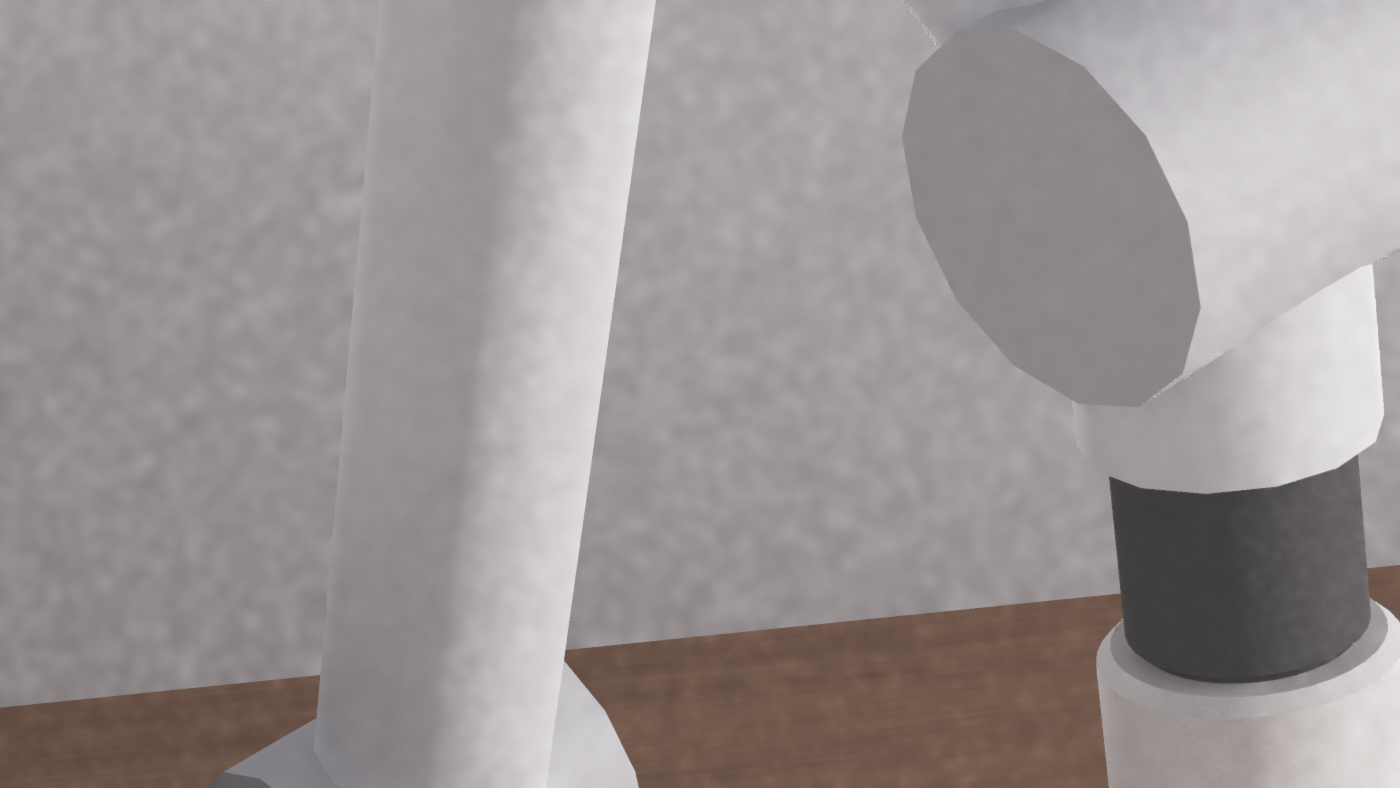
### Determine whether point [752, 722] is located at a distance greater than 1 metre from the camera.
Yep

### Determine whether point [119, 303] is located at a distance greater than 3 metres from the camera.
Nope

### Determine whether point [668, 375] is located at a distance greater than 3 metres from the camera.
Nope

### Determine whether point [481, 671] is located at a distance greater than 2 metres from the camera.
Nope

### Determine whether point [251, 150] is located at a distance greater than 0.8 metres from the camera.
Yep

### Determine whether point [1195, 347] is located at a distance greater than 1.4 metres from the camera.
Nope

